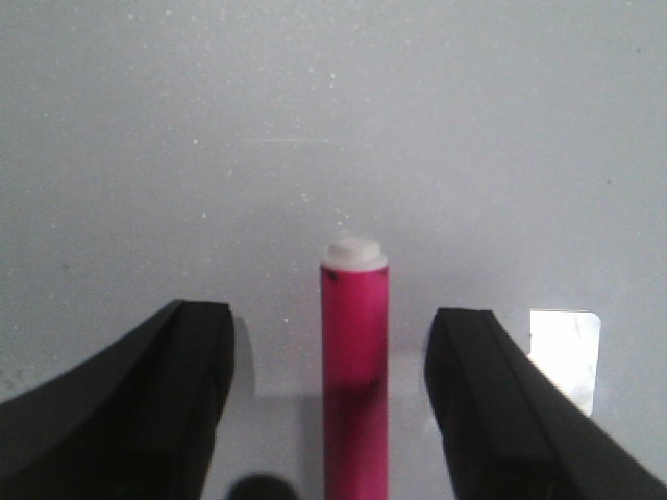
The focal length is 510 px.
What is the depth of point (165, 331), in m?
0.097
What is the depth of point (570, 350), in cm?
12.9
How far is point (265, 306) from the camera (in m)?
0.126
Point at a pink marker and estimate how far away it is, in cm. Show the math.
Location: (355, 271)
Endpoints: (323, 368), (387, 368)
Apparent size = 387 − 323 = 64 px
Actual size ≈ 1.5 cm
Distance = focal length × actual size / apparent size = 510 × 1.5 / 64 = 12.0 cm
